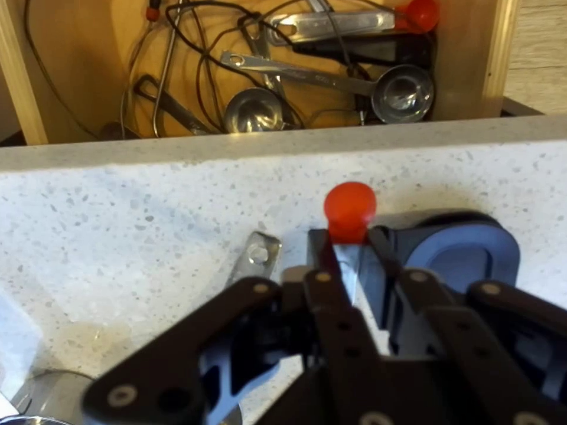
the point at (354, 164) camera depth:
7in
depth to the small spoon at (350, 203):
6in
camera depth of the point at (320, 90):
12in
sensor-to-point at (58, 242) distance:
8in
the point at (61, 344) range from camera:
9in
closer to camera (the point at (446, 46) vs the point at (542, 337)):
the point at (542, 337)
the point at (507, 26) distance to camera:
9in
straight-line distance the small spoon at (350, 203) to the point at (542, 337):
3in
